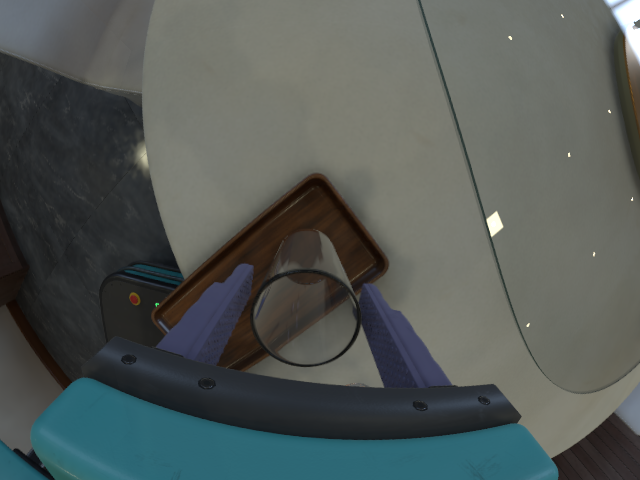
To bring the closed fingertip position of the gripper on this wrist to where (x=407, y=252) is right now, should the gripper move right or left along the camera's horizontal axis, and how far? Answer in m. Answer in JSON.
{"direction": "right", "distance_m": 0.111}

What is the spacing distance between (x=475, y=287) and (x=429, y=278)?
0.074 metres

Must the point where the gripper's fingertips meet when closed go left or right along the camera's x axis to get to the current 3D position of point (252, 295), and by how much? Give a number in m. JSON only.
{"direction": "left", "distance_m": 0.066}

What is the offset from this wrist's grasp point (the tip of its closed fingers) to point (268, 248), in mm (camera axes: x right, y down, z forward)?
(-45, -28, 92)

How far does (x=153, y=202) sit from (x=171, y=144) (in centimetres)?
91.3

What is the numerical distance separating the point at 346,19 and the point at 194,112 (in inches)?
8.07

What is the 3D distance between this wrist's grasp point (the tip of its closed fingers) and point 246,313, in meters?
0.139

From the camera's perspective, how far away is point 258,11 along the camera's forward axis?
245 millimetres

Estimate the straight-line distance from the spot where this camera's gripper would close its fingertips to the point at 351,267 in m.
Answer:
0.110

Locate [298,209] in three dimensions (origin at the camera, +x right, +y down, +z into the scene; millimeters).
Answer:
(-22, -32, 290)

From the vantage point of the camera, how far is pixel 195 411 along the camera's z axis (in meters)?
0.051

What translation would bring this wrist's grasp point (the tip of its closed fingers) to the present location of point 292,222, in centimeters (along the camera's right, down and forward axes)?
(-1.9, -5.5, 8.7)

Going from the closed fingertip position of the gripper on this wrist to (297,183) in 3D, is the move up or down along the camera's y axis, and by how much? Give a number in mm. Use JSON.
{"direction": "up", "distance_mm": 96}

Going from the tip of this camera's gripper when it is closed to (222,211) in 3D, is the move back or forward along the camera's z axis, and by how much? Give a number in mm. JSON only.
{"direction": "forward", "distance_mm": 88}

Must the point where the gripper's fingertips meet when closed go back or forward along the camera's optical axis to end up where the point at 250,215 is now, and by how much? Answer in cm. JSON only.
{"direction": "forward", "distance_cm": 9.0}

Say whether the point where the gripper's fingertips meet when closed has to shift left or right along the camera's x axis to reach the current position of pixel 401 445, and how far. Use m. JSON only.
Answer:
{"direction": "right", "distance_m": 0.029}

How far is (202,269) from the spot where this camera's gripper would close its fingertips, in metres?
0.144

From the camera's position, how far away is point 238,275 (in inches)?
6.77

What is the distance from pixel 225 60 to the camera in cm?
25.7

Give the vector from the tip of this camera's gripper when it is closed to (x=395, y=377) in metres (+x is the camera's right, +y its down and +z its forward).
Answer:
(0.044, 0.025, -0.093)
